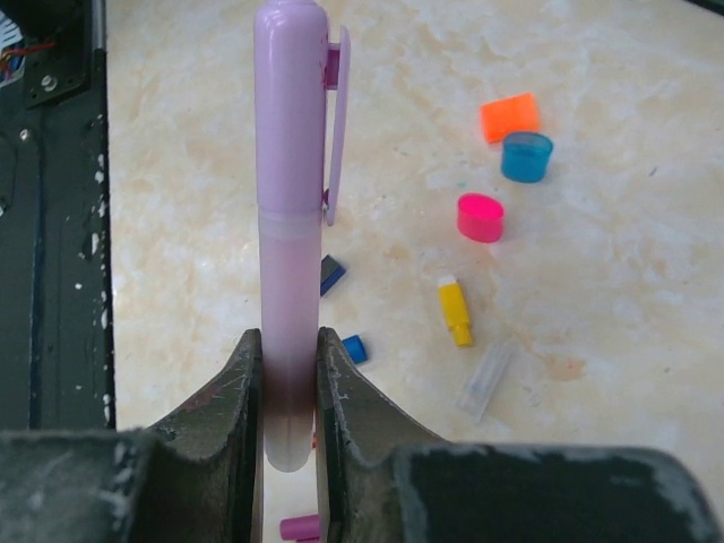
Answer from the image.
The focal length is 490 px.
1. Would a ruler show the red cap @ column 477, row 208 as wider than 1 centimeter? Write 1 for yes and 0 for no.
1
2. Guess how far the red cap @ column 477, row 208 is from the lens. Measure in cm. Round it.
27 centimeters.
